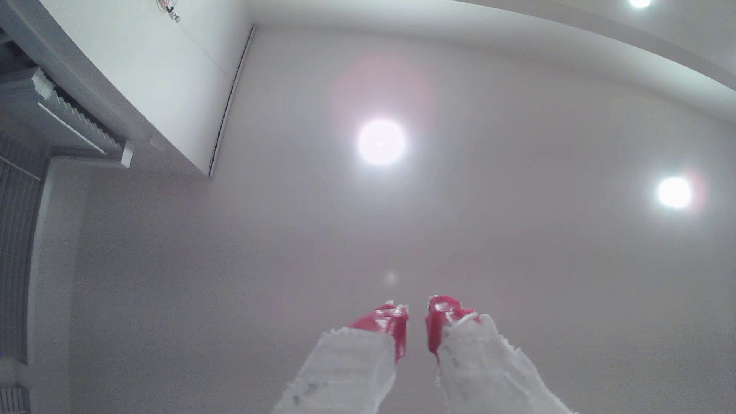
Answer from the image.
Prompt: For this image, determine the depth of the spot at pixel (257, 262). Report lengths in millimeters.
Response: 1588mm

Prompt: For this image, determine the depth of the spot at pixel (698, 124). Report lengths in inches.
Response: 69.7in

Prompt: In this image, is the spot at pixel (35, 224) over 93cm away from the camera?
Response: yes

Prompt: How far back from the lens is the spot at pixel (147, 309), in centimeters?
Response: 153.7cm

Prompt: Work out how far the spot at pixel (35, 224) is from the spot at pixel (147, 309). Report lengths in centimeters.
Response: 61.4cm

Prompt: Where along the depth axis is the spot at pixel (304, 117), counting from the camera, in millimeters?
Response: 1702mm

